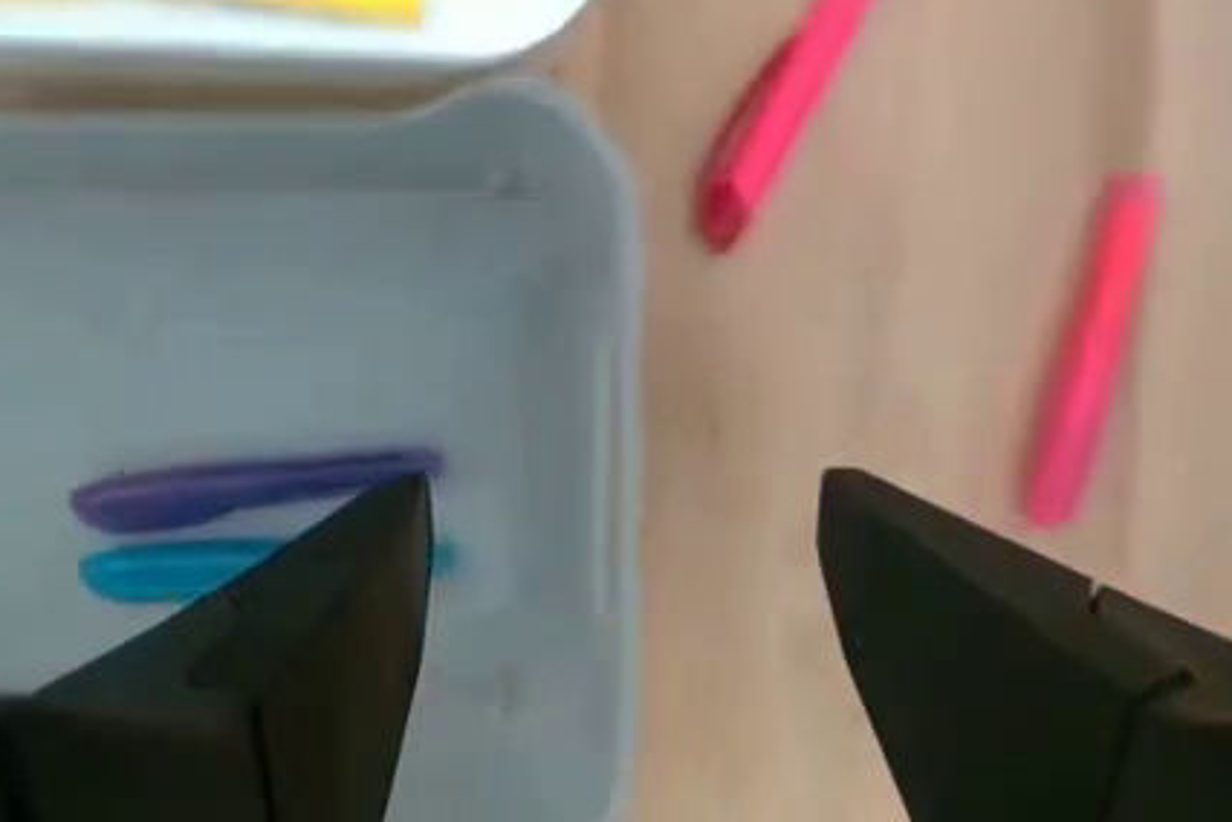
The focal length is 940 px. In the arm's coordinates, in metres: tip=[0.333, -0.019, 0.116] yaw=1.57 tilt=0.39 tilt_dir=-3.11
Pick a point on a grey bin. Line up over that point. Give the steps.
Grey bin: at (571, 348)
Where the gripper would land: (610, 476)
Error right in the picture ≈ -0.007 m
Error up in the picture ≈ 0.026 m
Picture right, in the arm's axes = (cos(yaw), sin(yaw)) = (cos(1.57), sin(1.57)) = (0.001, 1.000)
Picture up, in the arm's axes = (-sin(yaw), cos(yaw)) = (-1.000, 0.001)
Move = error right * picture right + error up * picture up = -0.007 * (0.001, 1.000) + 0.026 * (-1.000, 0.001) = (-0.026, -0.007) m
Target = tip + move = (0.333, -0.019) + (-0.026, -0.007) = (0.307, -0.026) m
Distance to move = sqrt((-0.026)^2 + (-0.007)^2) = 0.027 m
Lined up before moving (within 0.02 m)? 0.027 >= 0.02, so no
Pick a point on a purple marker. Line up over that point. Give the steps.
Purple marker: at (255, 490)
Where the gripper would land: (610, 476)
Error right in the picture ≈ -0.084 m
Error up in the picture ≈ -0.009 m
Picture right, in the arm's axes = (cos(yaw), sin(yaw)) = (cos(1.57), sin(1.57)) = (0.001, 1.000)
Picture up, in the arm's axes = (-sin(yaw), cos(yaw)) = (-1.000, 0.001)
Move = error right * picture right + error up * picture up = -0.084 * (0.001, 1.000) + (-0.009) * (-1.000, 0.001) = (0.009, -0.084) m
Target = tip + move = (0.333, -0.019) + (0.009, -0.084) = (0.342, -0.103) m
Distance to move = sqrt(0.009^2 + (-0.084)^2) = 0.084 m
Lined up before moving (within 0.02 m)? 0.084 >= 0.02, so no
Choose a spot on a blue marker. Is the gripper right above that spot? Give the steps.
Blue marker: at (180, 571)
Where the gripper would land: (610, 476)
Error right in the picture ≈ -0.102 m
Error up in the picture ≈ -0.028 m
Picture right, in the arm's axes = (cos(yaw), sin(yaw)) = (cos(1.57), sin(1.57)) = (0.001, 1.000)
Picture up, in the arm's axes = (-sin(yaw), cos(yaw)) = (-1.000, 0.001)
Move = error right * picture right + error up * picture up = -0.102 * (0.001, 1.000) + (-0.028) * (-1.000, 0.001) = (0.028, -0.102) m
Target = tip + move = (0.333, -0.019) + (0.028, -0.102) = (0.361, -0.121) m
Distance to move = sqrt(0.028^2 + (-0.102)^2) = 0.106 m
Lined up (within 0.02 m)? 0.106 >= 0.02, so no
